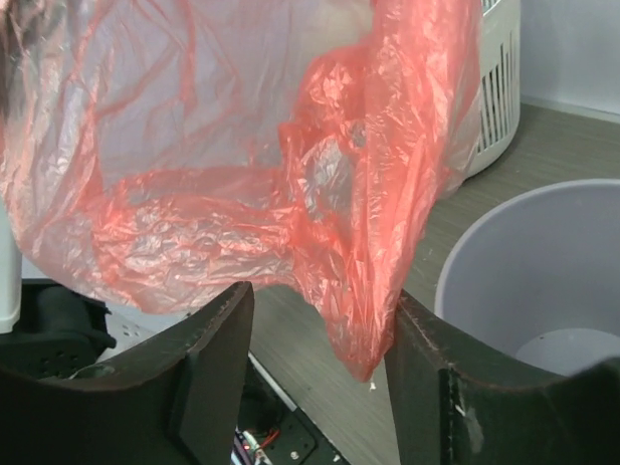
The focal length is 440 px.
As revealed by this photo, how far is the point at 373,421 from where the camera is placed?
24.27 inches

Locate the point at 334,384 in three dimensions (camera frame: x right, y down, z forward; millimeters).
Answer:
(39, 239, 678)

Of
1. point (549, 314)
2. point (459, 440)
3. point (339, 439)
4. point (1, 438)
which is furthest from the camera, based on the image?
point (339, 439)

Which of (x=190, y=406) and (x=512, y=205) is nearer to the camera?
(x=190, y=406)

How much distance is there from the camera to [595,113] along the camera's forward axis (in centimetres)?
75.3

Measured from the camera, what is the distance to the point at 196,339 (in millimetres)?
94

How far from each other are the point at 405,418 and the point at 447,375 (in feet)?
0.140

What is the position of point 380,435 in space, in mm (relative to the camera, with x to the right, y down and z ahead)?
(99, 285, 599)

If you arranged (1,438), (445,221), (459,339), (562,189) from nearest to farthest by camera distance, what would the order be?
(1,438) → (459,339) → (562,189) → (445,221)

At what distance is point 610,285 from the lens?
0.467 metres

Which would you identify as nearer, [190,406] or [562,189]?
[190,406]

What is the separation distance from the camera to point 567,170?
71.1 centimetres

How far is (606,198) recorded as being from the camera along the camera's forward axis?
1.262 feet

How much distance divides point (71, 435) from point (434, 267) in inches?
27.87

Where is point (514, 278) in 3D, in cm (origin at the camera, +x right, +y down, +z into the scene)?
(22.5, 5.1, 46.8)

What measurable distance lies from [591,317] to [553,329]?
5.0cm

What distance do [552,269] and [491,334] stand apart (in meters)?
0.100

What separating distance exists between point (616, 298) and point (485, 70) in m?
0.341

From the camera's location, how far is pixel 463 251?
1.338 ft

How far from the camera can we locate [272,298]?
0.840m

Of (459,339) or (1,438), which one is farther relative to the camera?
(459,339)

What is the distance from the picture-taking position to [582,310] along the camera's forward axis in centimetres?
52.6
